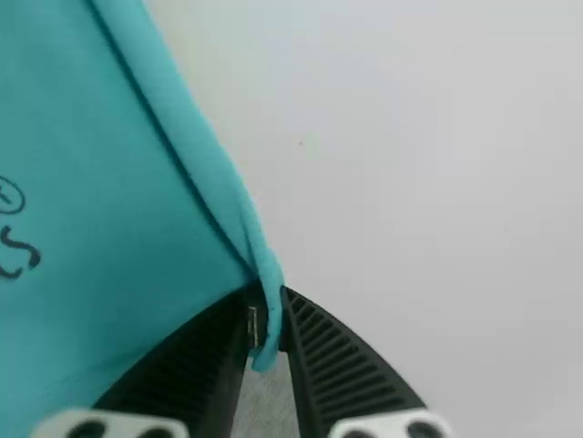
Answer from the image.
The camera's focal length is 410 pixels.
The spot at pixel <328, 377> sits 9.0 centimeters from the camera.
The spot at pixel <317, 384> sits 8.8 centimeters from the camera.
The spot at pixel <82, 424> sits 7.0 centimeters from the camera.
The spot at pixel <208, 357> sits 9.5 centimeters from the camera.
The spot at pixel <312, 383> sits 8.8 centimeters from the camera.
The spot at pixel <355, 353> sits 9.6 centimeters from the camera.
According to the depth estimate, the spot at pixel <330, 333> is 10.3 centimeters from the camera.
